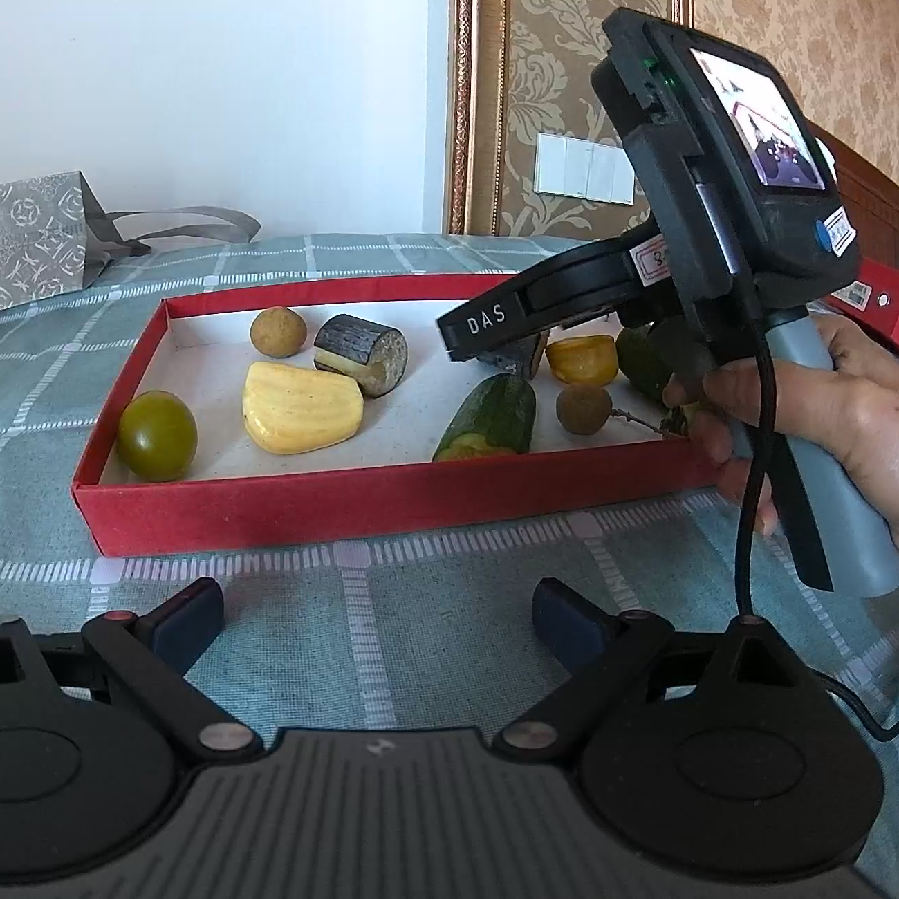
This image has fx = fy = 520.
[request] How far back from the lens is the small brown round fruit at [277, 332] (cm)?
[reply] 27.5 cm
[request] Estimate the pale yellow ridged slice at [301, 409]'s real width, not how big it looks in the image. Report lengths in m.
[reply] 0.051 m
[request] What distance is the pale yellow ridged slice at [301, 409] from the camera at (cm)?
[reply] 21.0 cm
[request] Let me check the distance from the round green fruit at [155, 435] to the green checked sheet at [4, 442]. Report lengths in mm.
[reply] 120 mm
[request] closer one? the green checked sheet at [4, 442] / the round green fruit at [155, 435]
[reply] the round green fruit
